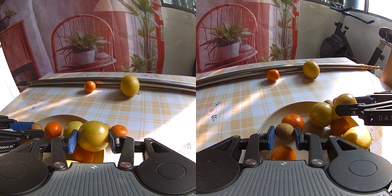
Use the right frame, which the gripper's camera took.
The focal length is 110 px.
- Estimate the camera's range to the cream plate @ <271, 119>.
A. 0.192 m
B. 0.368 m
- A. 0.192 m
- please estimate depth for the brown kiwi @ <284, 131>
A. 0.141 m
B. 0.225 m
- A. 0.141 m
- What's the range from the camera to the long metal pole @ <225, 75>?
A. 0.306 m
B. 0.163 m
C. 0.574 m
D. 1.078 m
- A. 0.306 m
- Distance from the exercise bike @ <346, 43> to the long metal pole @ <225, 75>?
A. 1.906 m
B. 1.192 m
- B. 1.192 m
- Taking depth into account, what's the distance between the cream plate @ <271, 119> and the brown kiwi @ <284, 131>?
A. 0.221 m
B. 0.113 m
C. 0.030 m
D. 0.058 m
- D. 0.058 m
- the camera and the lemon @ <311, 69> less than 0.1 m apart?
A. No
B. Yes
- A. No
